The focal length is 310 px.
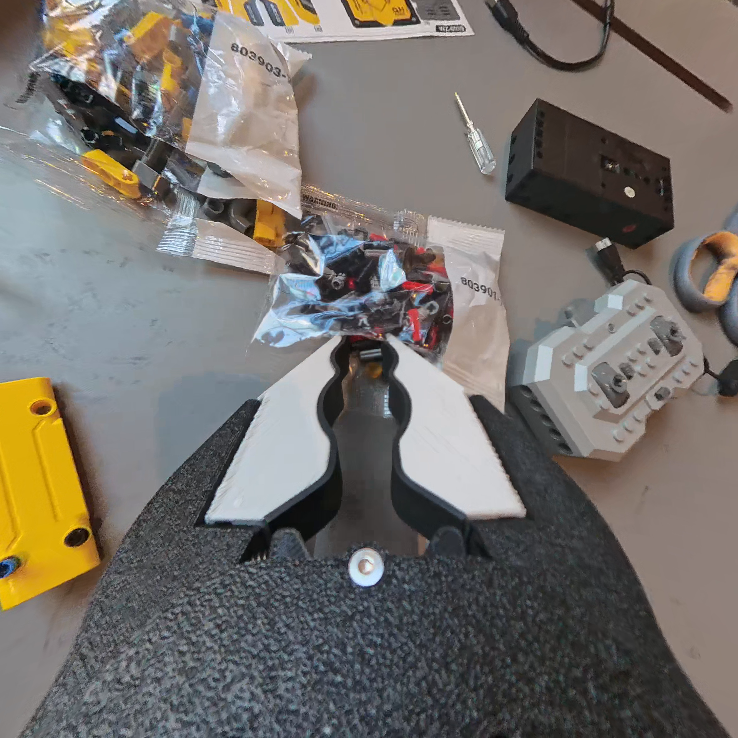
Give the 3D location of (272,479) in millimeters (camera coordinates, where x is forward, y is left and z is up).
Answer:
(70, 22, -25)

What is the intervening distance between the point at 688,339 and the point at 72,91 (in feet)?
1.06

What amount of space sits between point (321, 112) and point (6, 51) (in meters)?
0.15

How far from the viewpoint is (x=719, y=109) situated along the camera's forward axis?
28.4cm

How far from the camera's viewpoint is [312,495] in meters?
0.07

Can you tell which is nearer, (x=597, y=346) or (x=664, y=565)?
(x=597, y=346)

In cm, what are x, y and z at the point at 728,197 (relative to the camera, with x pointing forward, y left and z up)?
(25.7, -29.8, 14.2)

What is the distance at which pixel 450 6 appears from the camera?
0.740ft

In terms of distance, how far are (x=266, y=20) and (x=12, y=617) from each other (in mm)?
309

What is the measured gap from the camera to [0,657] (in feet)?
0.34

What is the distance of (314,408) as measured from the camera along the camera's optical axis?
0.09m

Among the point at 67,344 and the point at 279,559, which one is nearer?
the point at 279,559

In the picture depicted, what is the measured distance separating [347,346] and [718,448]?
0.813ft

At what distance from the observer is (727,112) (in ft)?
0.94

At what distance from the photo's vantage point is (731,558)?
181mm

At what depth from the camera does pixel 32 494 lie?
0.10m

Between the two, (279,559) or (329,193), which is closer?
(279,559)

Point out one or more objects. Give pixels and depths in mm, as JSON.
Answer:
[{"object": "black box", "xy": [591, 175], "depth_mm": 187}]
